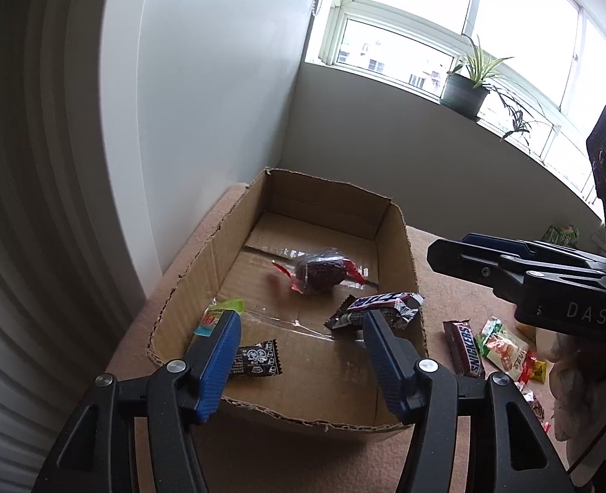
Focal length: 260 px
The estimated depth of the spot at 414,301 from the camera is 18.2 centimeters.
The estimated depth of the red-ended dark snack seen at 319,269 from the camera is 23.2 centimeters.
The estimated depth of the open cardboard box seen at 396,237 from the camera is 26.8 centimeters.
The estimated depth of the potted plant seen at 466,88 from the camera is 53.9 centimeters.
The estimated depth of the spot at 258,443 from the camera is 13.7 centimeters.
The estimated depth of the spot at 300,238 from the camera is 30.5 centimeters.
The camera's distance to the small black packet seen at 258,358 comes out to 17.1 centimeters.
